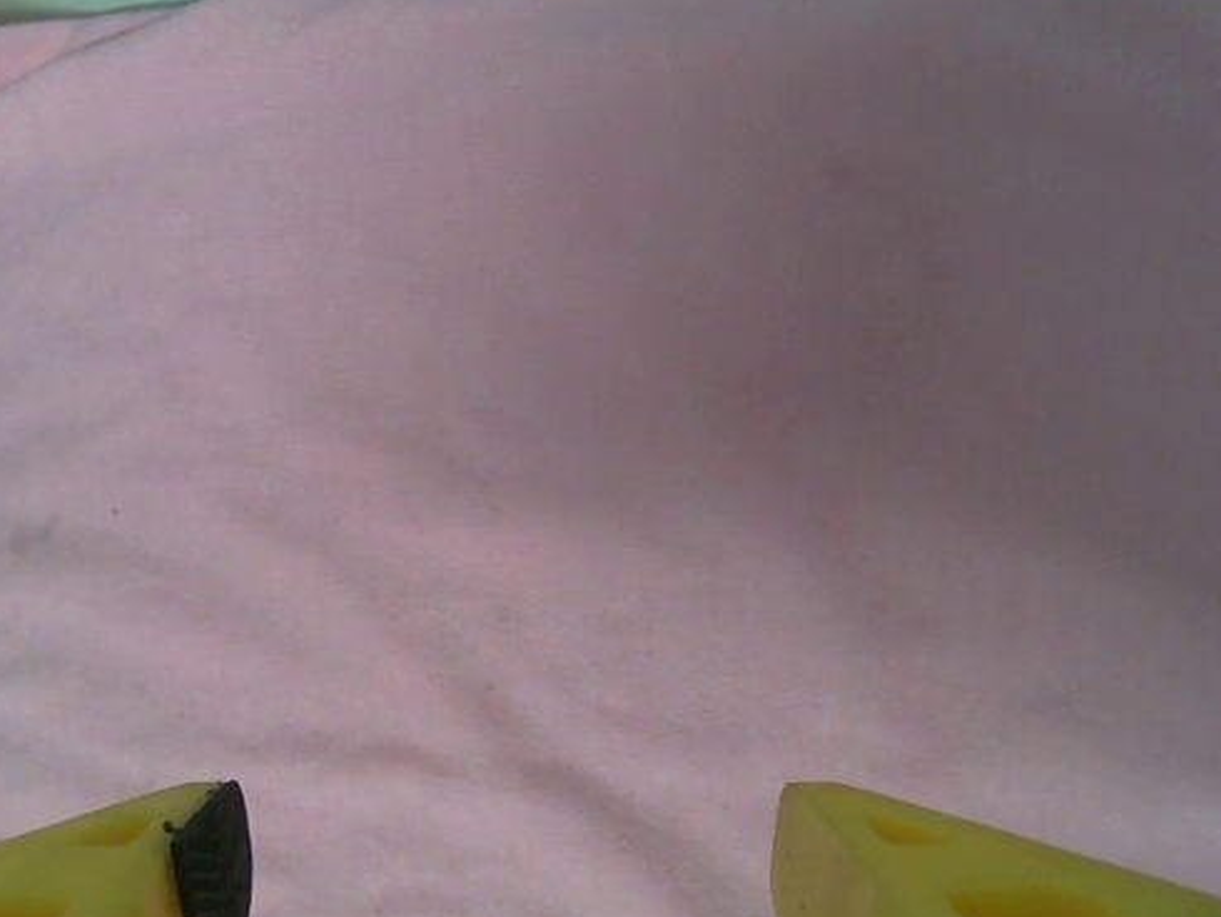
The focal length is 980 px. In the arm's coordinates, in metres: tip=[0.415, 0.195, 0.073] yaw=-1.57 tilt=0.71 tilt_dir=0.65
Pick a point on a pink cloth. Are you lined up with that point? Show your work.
Pink cloth: pixel (606, 362)
Where the gripper would land if it went straight down: (692, 731)
Gap right in the image ≈ -0.012 m
Gap up in the image ≈ 0.057 m
Image right, in the arm's axes = (cos(yaw), sin(yaw)) = (cos(-1.57), sin(-1.57)) = (0.001, -1.000)
Image up, in the arm's axes = (-sin(yaw), cos(yaw)) = (1.000, 0.001)
Move = gap right · image right + gap up · image up = -0.012 · (0.001, -1.000) + 0.057 · (1.000, 0.001) = (0.057, 0.012) m
Target = tip + move = (0.415, 0.195) + (0.057, 0.012) = (0.472, 0.207) m
Length of the move = √(0.057² + 0.012²) = 0.058 m
Lined up (within 0.02 m)? 0.058 ≥ 0.02, so no
